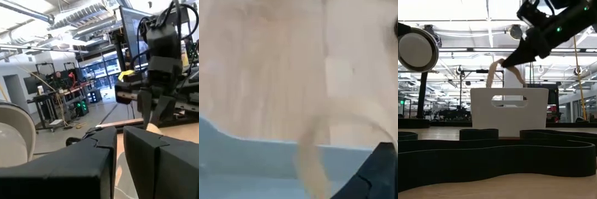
Input: Please tell me the depth of pixel (372, 46) as seen from the camera. Give it in mm.
Output: 380
Input: I'd like to know which is nearer the camera: pixel (229, 178) or pixel (331, 139).
Output: pixel (229, 178)
Input: In terms of distance from the camera, does pixel (222, 126) exceed pixel (257, 42)?
Output: No
Input: I'm checking: pixel (241, 187) further than 140 millimetres from the camera?
Output: Yes
Input: Depth reading at pixel (235, 146) (mm)?
Output: 205
Input: what's the real distance pixel (241, 187) to pixel (222, 126)
Give it in mm.
Output: 64
